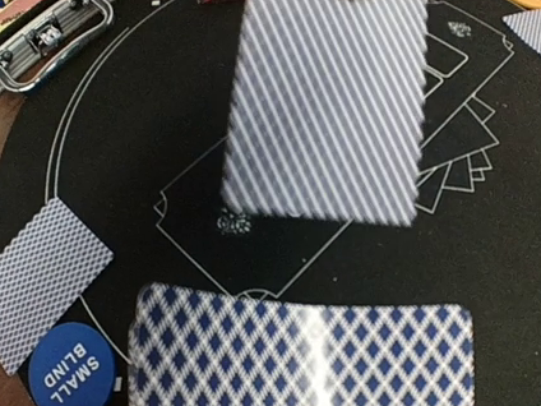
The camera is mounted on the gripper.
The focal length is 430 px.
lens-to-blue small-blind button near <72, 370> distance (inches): 7.0
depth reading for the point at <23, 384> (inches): 7.0
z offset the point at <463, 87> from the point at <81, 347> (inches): 2.7
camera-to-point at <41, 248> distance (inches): 8.5
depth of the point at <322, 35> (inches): 4.4
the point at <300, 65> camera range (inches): 4.2
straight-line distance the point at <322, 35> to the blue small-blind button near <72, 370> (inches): 6.9
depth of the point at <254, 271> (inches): 7.8
